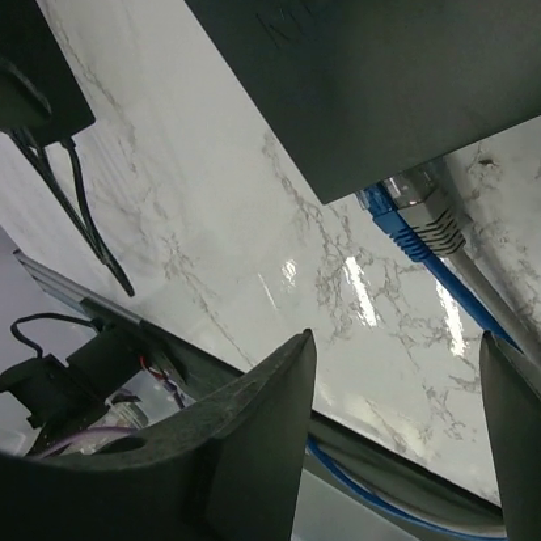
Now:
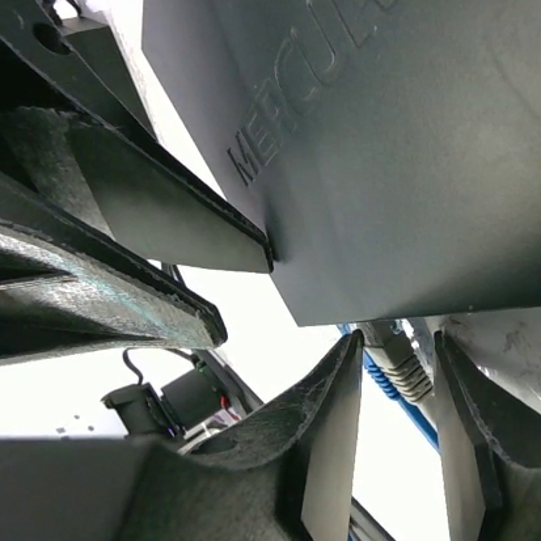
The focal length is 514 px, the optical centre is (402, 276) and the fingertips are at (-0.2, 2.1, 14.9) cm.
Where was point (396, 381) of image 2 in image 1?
[432, 237]
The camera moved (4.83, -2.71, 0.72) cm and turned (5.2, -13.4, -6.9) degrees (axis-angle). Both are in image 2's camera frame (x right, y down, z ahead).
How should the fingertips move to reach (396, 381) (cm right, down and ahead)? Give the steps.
Match in image 1: (432, 237)
Lens distortion: small
With the camera's turn undone = (432, 237) rotated by (-5.2, 13.4, 6.9) degrees = (558, 295)
Shift in x = 558 − 396 = 162 px
Pixels from centre = 558 − 402 = 156 px
Depth = (focal length × move right − pixels from centre × move ahead) / shift = (514 × 4.83 − 156 × 0.72) / 162 = (2482.62 − 112.32) / 162 = 2370.3 / 162 = 14.6 cm
Right of the camera = (x − centre x) × depth / focal length = (396 − 402) × 14.6 / 514 = -0.2 cm
Down from the camera = (y − centre y) × depth / focal length = (381 − 276) × 14.6 / 514 = 3.0 cm
Offset = (right, down, depth) − fingertips = (-0.2, 3.0, 14.6) − (-0.2, 2.1, 14.9) = (0.0, 0.9, -0.3) cm
Would the fingertips close on that exact spot? yes
